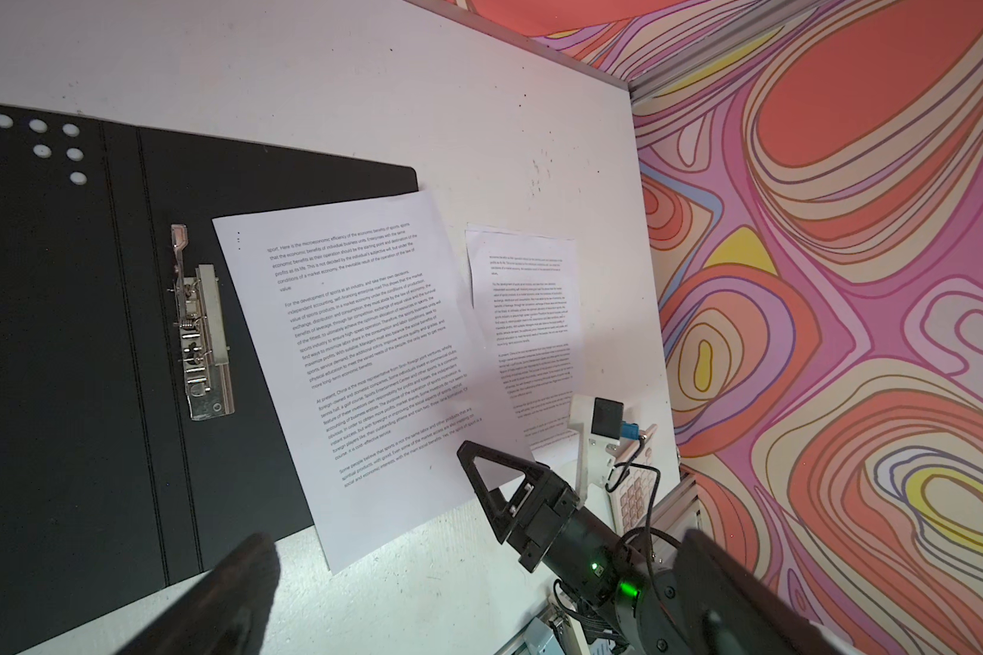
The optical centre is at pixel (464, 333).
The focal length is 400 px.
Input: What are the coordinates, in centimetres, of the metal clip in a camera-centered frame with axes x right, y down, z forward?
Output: (-20.1, 3.0, 30.4)
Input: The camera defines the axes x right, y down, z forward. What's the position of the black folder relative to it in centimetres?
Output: (-25.4, 9.7, 25.5)
